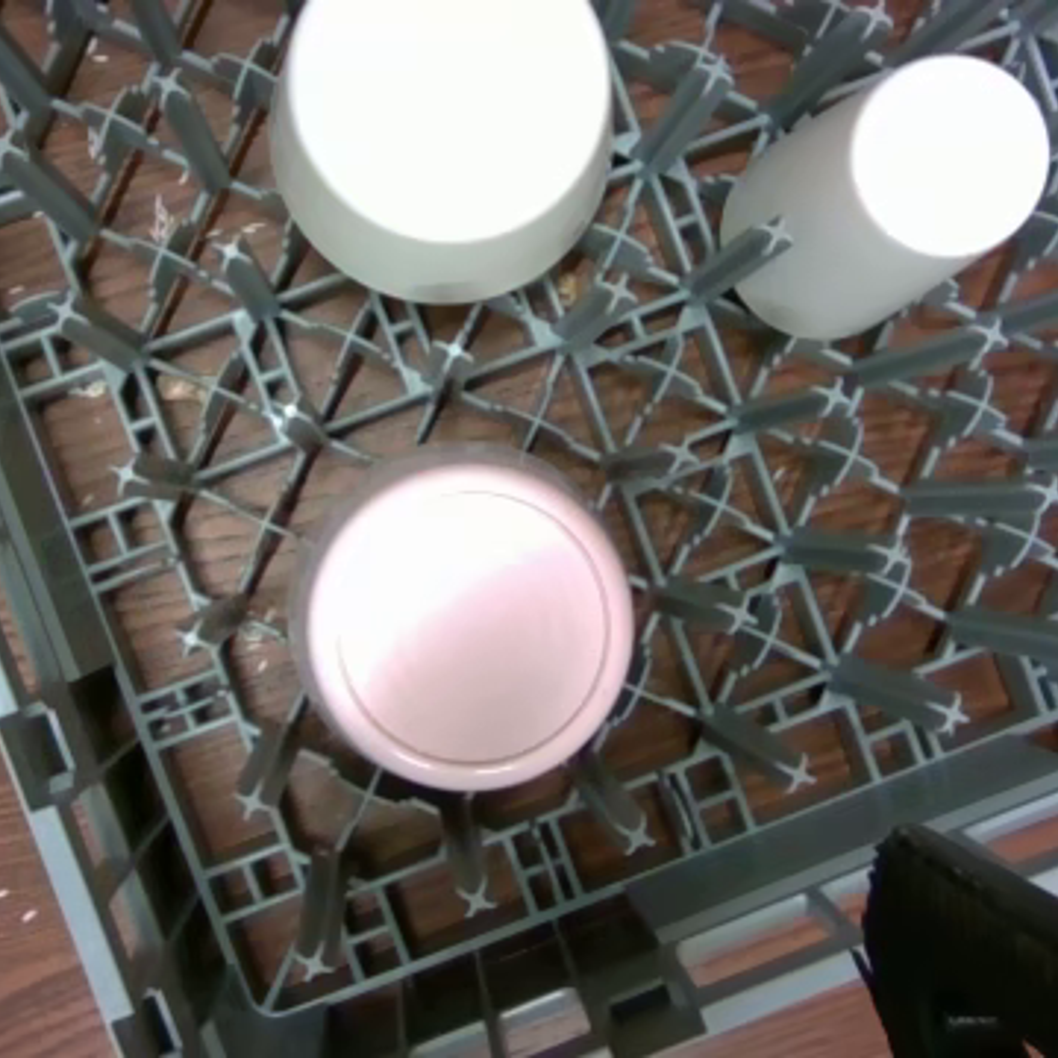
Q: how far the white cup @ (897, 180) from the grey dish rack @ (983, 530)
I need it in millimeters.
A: 173
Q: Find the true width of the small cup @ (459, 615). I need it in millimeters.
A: 101
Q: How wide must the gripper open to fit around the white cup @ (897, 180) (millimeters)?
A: 59
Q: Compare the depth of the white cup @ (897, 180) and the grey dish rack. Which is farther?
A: grey dish rack
